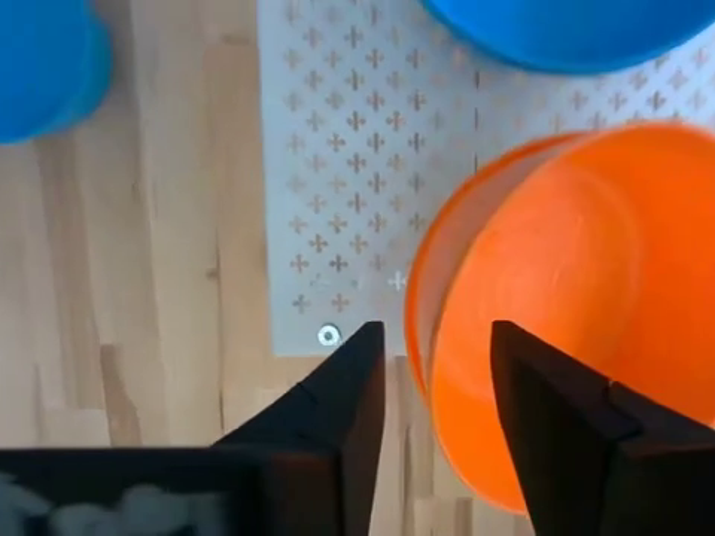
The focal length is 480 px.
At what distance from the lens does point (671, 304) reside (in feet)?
0.524

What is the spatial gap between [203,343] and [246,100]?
0.551ft

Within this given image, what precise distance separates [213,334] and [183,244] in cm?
6.5

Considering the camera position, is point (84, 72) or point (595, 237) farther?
point (84, 72)

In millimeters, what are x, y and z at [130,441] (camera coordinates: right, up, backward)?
(-163, -125, -365)

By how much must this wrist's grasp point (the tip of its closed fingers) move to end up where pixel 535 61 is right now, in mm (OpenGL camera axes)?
(31, 78, -28)

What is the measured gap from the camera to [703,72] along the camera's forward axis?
0.585ft

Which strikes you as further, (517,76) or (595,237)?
(517,76)

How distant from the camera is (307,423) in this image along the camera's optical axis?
6.4cm

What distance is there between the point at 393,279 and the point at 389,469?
21.2 centimetres

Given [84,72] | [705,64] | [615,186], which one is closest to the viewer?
[615,186]

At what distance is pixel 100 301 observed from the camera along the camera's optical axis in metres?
0.352

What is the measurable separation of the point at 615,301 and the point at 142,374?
0.316 metres

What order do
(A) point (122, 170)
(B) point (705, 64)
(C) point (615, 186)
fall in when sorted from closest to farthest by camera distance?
(C) point (615, 186), (B) point (705, 64), (A) point (122, 170)

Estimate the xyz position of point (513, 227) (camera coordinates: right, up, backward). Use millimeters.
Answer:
(53, 14, -160)

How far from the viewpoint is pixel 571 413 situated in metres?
0.067

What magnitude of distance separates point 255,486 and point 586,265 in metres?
0.160

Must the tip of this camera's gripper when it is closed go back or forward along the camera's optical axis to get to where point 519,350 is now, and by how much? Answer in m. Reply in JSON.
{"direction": "back", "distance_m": 0.019}

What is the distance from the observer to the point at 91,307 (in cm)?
35.3

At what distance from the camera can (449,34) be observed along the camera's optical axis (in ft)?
0.607

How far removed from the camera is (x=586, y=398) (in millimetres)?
68

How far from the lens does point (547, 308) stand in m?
0.169

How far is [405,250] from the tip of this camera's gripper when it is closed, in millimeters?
94

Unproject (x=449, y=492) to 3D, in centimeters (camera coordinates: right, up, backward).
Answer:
(6.8, -16.6, -35.5)

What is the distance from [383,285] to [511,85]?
0.310ft

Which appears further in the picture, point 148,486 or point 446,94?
point 446,94

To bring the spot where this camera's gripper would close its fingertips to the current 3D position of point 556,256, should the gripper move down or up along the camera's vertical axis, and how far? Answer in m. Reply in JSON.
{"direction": "up", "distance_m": 0.022}
